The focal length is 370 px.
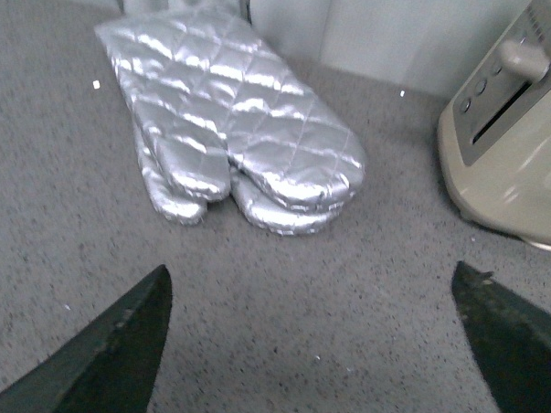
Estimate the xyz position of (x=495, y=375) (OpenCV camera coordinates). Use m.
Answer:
(0.051, 0.040, 0.084)

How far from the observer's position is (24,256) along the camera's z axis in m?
0.239

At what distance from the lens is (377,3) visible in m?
0.370

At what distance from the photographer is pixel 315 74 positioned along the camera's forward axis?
0.424m

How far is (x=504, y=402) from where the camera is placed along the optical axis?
3.23 inches

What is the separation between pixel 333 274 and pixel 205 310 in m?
0.099

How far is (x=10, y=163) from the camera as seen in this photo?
0.915 ft

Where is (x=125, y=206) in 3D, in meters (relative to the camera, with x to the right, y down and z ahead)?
(-0.114, 0.000, 0.277)

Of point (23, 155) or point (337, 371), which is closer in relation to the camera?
point (337, 371)

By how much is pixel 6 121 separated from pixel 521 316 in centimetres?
36.9

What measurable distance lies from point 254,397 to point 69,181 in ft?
0.683

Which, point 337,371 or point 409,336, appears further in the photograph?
point 409,336

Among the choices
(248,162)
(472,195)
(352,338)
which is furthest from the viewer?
(472,195)

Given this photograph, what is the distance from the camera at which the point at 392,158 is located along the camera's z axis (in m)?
0.367

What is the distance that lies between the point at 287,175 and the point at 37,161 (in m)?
0.198

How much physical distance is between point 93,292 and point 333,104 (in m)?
0.296

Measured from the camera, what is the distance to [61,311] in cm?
22.4

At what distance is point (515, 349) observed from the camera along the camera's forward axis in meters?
0.078

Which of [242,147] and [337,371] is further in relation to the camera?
[242,147]

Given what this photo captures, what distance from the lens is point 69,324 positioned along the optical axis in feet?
0.723

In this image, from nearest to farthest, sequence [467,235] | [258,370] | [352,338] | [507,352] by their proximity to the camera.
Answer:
[507,352], [258,370], [352,338], [467,235]

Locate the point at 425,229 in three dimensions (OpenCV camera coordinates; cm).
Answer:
(13.2, 2.1, 32.2)

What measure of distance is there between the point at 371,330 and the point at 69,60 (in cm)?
37.1
